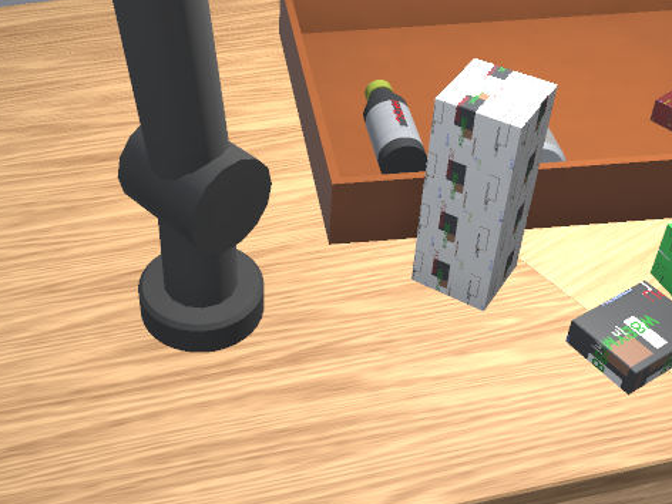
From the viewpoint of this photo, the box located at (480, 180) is 0.81 m away.
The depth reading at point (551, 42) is 1.24 m.
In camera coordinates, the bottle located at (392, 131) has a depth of 1.01 m.
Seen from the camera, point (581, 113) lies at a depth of 1.13 m.
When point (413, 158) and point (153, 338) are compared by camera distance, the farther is point (413, 158).
